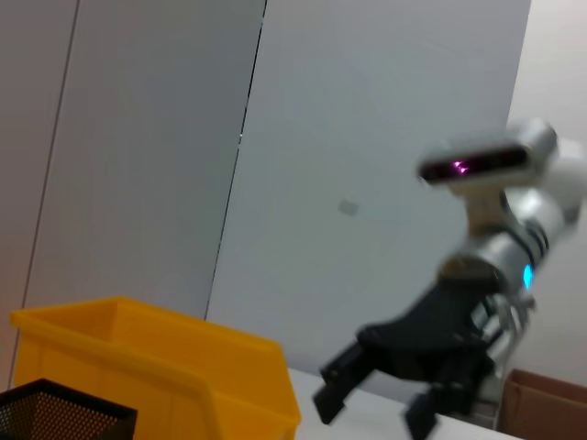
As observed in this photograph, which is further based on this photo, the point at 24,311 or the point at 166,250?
the point at 166,250

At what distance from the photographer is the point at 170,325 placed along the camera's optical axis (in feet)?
1.803

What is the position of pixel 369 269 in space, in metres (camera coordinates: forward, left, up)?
(0.871, -0.127, -0.074)

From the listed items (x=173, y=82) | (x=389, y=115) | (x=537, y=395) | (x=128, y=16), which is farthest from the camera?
(x=537, y=395)

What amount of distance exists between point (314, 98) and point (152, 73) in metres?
0.304

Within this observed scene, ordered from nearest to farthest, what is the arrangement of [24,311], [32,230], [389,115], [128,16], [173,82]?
1. [24,311]
2. [32,230]
3. [128,16]
4. [173,82]
5. [389,115]

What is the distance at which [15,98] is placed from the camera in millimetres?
494

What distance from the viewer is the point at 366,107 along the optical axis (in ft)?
2.873

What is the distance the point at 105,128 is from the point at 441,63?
0.505 meters

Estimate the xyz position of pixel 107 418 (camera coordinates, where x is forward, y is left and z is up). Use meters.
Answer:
(0.341, 0.109, -0.119)

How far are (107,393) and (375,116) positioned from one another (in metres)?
0.601

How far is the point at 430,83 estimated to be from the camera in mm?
848

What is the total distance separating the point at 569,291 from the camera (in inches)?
113.86

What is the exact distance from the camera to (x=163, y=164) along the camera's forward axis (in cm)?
73.5

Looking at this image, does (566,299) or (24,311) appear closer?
(24,311)

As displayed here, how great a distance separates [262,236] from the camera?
92.3 cm

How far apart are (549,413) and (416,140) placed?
225.9 centimetres

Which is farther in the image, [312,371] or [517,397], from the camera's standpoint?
[517,397]

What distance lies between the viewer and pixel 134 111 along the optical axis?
0.655m

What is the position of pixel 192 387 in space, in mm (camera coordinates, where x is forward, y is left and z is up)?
(392, 67, -115)

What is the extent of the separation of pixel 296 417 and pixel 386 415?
28.2 cm

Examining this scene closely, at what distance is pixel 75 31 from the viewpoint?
548 mm

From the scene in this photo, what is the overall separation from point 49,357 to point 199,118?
44.1 centimetres
